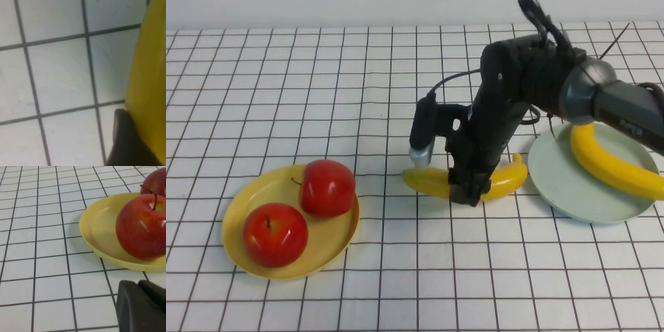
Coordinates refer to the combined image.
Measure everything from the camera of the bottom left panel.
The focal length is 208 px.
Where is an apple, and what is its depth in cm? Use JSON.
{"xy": [141, 228], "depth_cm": 24.1}
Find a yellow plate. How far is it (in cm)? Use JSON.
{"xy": [100, 231], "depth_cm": 33.8}
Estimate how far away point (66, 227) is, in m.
0.362
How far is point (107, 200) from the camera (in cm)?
37.7
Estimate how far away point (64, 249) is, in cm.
32.0
